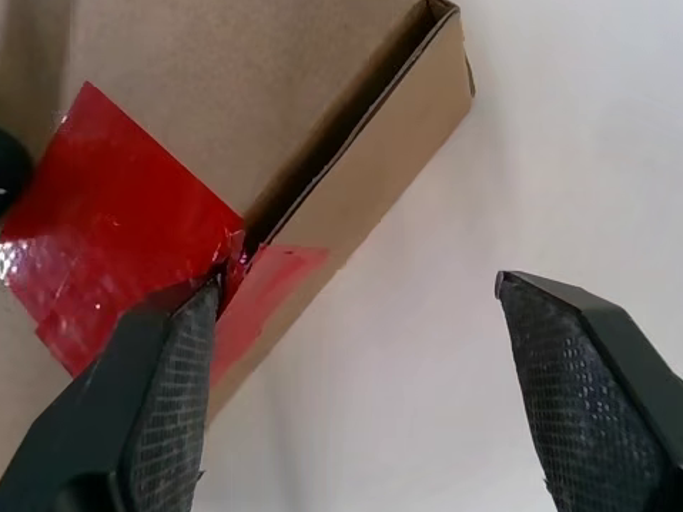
the red tape at (119, 240) depth = 11.2 cm
viewer distance to the box at (247, 74) = 10.4 cm
nearest pick (the spot at (57, 121), the spot at (311, 53)) = the spot at (311, 53)
the red tape at (119, 240) / the box at (247, 74) distance = 4.2 cm
viewer distance to the spot at (77, 325) = 11.5 cm
the spot at (103, 198) depth = 11.4 cm
